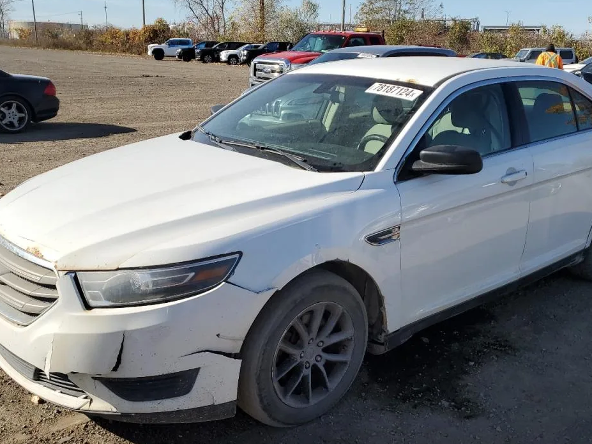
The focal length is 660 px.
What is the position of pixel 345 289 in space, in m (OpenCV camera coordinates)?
(0.24, 0.33, 3.18)

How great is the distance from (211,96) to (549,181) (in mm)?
16643

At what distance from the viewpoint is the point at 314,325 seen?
315 cm

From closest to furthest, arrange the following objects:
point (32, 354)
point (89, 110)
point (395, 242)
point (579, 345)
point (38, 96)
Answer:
point (32, 354) < point (395, 242) < point (579, 345) < point (38, 96) < point (89, 110)

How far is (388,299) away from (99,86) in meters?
20.7

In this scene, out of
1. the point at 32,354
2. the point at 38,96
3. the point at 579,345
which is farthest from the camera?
the point at 38,96

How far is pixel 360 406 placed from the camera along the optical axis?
3.41 m

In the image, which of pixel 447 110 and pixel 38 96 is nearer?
pixel 447 110

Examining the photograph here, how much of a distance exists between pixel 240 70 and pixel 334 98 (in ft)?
103

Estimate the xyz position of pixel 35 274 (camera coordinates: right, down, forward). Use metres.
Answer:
(-1.12, 0.23, 2.85)

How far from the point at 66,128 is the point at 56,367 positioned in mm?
11351

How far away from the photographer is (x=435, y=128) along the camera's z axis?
12.1ft

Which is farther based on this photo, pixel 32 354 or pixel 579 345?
pixel 579 345

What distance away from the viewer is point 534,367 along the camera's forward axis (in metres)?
3.89

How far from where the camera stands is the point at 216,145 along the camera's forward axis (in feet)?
13.3

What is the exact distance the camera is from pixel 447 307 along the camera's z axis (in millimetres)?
3761

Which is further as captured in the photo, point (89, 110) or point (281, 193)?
point (89, 110)

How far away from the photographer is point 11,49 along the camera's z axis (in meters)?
57.3

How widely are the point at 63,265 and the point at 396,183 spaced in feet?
5.42

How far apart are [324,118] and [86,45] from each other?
211ft

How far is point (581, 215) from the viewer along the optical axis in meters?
4.66

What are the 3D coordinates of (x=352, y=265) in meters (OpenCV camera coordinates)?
(0.28, 0.21, 3.20)

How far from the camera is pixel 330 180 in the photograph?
3276 millimetres
